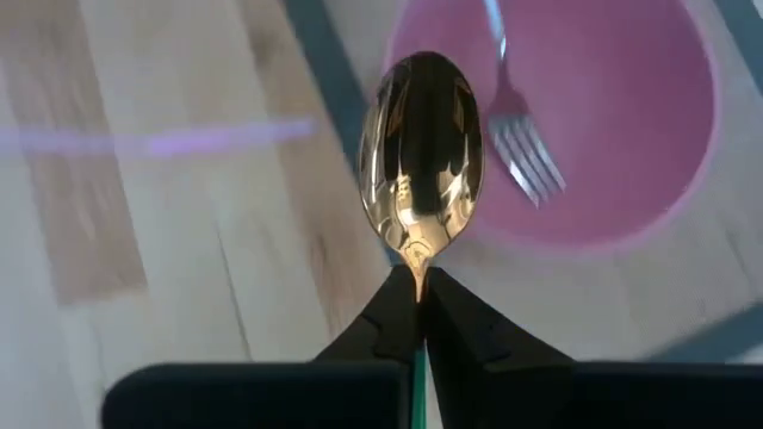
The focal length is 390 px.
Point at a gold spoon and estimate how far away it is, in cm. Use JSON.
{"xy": [420, 148], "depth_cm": 10.4}
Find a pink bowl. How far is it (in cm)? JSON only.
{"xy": [596, 132], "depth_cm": 21.7}
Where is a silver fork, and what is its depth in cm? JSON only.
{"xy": [521, 142], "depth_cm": 22.5}
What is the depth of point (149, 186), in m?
0.211
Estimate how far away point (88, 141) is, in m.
0.211
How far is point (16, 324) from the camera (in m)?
0.198
